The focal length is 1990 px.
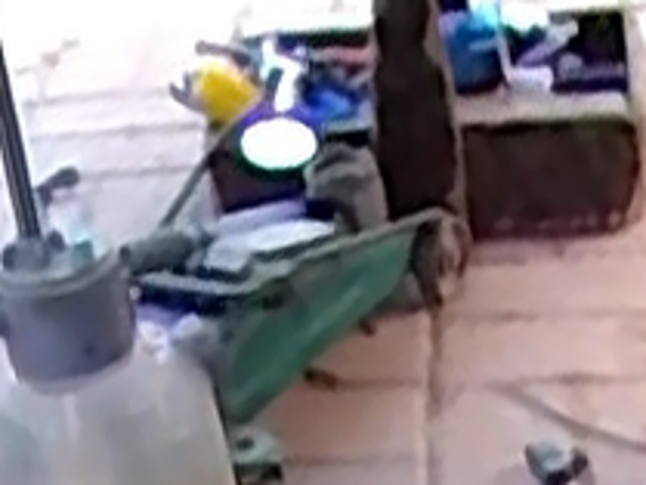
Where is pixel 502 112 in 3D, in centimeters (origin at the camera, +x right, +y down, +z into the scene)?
(14.3, -10.4, 163.3)

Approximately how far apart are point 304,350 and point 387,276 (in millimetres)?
129

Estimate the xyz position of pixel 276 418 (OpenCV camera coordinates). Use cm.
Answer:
(-3.0, 11.5, 129.7)

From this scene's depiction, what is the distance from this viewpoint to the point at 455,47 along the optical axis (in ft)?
5.324

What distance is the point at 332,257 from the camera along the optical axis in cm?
139.2

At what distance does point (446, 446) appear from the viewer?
4.364ft

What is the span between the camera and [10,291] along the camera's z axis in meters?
1.023

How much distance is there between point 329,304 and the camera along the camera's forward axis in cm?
138.8

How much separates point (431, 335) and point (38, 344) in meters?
0.498

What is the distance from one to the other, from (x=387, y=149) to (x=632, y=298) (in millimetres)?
211

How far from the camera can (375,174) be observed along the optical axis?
1494 mm

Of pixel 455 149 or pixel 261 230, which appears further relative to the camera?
pixel 455 149

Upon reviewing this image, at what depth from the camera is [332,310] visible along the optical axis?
54.91 inches

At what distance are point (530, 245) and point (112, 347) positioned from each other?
561 millimetres

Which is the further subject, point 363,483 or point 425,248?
point 425,248

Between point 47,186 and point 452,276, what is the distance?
39.1cm

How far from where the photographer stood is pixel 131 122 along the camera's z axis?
183.6cm

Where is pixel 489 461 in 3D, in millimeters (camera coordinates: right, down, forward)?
(109, 145, 1327)

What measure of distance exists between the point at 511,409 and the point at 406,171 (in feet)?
0.778

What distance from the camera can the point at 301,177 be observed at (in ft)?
4.884
